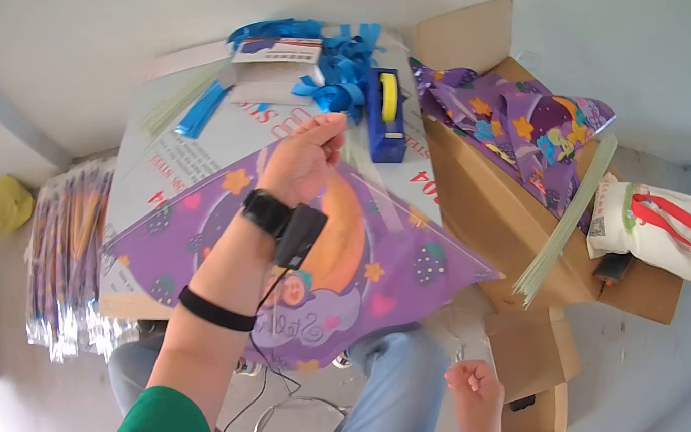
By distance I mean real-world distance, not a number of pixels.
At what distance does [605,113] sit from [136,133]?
1321mm

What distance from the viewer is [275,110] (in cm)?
69.8

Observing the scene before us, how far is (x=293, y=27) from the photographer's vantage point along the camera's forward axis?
2.461 ft

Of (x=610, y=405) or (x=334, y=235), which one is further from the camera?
(x=610, y=405)

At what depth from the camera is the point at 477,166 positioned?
2.126ft

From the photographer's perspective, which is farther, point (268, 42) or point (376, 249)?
point (268, 42)

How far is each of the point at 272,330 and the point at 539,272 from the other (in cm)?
53.5

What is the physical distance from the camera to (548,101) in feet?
2.161

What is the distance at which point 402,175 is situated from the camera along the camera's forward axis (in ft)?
2.153

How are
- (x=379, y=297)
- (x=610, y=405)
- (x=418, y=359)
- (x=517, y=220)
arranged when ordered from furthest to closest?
(x=610, y=405)
(x=517, y=220)
(x=379, y=297)
(x=418, y=359)

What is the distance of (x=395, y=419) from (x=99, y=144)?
1119 mm

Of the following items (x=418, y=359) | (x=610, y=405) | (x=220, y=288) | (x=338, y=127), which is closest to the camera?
(x=220, y=288)

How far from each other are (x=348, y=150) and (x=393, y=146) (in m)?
0.103

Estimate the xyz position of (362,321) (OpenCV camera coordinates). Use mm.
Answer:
(32, 196, 559)

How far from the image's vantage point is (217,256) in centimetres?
31.6

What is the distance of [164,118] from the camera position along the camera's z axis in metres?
0.687

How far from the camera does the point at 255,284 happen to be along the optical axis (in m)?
0.324

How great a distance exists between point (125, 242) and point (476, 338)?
1.090 meters

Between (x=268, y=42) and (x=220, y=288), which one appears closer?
(x=220, y=288)

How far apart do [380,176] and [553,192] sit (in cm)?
41.1

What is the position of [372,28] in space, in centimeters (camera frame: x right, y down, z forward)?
(7.0, -55.1, 79.1)

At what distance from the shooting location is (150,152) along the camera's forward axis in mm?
658

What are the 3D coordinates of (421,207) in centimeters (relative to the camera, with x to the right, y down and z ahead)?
(15.5, -2.0, 63.0)
